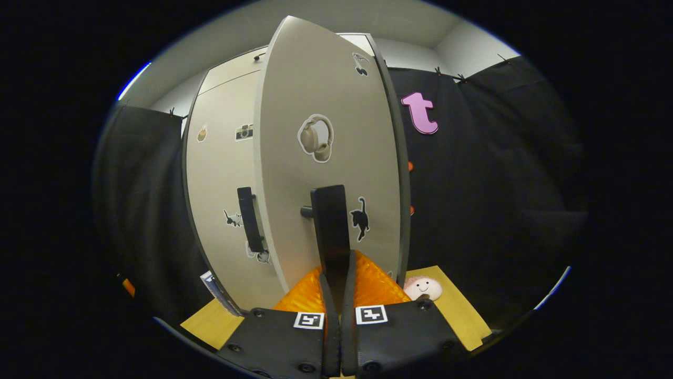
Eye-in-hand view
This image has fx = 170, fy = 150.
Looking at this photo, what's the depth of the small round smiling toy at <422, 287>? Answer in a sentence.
The small round smiling toy at <422, 287> has a depth from the camera of 30.8cm.

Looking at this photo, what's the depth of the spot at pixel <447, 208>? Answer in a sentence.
The spot at pixel <447, 208> has a depth from the camera of 49.3cm.

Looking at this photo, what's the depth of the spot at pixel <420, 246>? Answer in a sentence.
The spot at pixel <420, 246> has a depth from the camera of 51.1cm.

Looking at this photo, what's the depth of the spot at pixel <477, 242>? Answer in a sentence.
The spot at pixel <477, 242> has a depth from the camera of 49.7cm.

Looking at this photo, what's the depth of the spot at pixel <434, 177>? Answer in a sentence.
The spot at pixel <434, 177> has a depth from the camera of 48.5cm.

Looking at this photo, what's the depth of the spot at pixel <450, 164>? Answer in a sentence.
The spot at pixel <450, 164> has a depth from the camera of 47.7cm.

